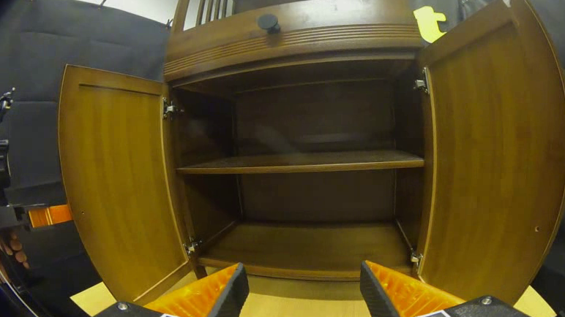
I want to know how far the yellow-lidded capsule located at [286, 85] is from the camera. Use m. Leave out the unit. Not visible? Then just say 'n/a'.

n/a

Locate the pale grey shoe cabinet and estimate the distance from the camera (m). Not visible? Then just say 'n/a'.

n/a

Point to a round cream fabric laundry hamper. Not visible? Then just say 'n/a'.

n/a

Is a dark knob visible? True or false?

True.

